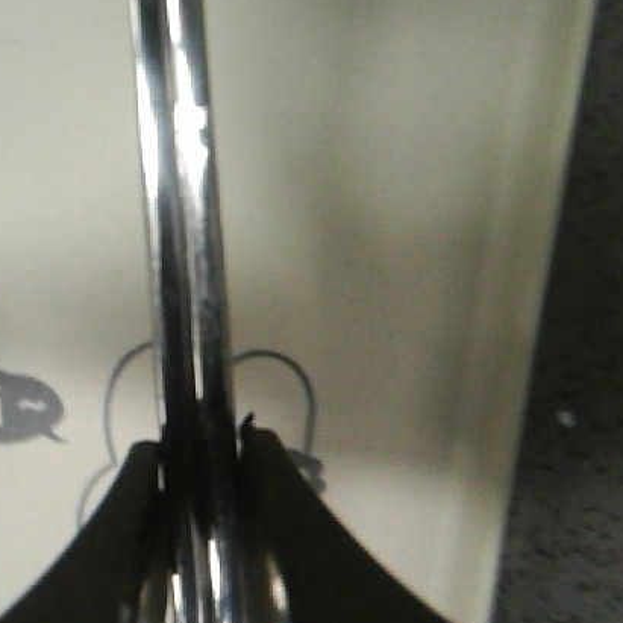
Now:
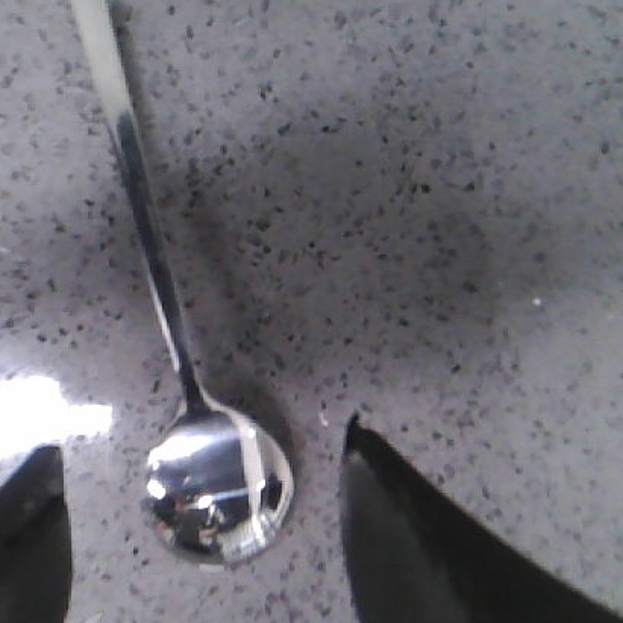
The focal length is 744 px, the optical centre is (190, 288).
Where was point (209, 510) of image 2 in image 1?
out of view
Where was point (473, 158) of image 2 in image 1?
out of view
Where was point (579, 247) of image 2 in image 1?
out of view
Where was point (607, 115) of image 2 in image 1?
out of view
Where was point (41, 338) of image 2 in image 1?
out of view
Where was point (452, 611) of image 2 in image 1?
on the gripper
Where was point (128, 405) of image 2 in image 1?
out of view
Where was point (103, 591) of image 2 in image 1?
out of view
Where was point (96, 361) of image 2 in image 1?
out of view
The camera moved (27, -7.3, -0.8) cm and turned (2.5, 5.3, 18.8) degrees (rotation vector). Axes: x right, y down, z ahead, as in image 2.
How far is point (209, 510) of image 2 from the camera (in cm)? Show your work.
Match in image 1: out of view, so can't triangulate
Depth by eye ≈ 18.7 cm
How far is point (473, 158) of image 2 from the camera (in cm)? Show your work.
Match in image 1: out of view, so can't triangulate
Depth by eye ≈ 18.5 cm
